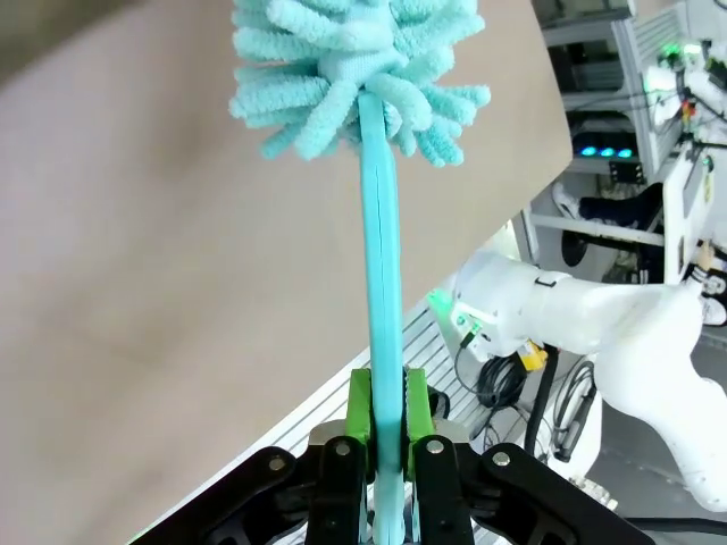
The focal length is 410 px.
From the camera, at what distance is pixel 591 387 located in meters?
0.951

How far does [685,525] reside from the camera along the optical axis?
1.247 ft

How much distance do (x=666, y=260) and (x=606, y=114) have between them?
0.809 metres

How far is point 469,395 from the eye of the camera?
82.8 centimetres

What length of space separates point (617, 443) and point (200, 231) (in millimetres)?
3007

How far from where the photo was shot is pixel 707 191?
1.704m

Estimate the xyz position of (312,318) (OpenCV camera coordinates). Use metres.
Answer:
(-0.057, 0.026, 0.394)

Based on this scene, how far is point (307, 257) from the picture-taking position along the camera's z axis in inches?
14.81

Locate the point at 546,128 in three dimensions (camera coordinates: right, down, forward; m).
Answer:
(0.255, -0.237, 0.531)

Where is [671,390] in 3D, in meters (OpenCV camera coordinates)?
(0.361, 0.119, 0.393)

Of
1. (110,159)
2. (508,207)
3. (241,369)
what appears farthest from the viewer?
(508,207)

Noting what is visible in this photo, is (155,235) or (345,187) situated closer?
(155,235)

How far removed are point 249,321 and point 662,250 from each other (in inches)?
77.52

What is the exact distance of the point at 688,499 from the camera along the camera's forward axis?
179.9 centimetres

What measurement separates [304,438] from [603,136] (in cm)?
194.8

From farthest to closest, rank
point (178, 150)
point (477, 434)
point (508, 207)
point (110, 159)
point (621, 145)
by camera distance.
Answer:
point (621, 145)
point (477, 434)
point (508, 207)
point (178, 150)
point (110, 159)

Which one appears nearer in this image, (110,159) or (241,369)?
(110,159)

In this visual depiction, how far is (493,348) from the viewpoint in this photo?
28.36 inches

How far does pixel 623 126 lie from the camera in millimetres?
1641

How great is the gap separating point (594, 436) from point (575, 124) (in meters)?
1.529

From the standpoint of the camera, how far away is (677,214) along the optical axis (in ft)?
4.476

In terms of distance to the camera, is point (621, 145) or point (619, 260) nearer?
point (621, 145)

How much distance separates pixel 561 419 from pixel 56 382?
993mm
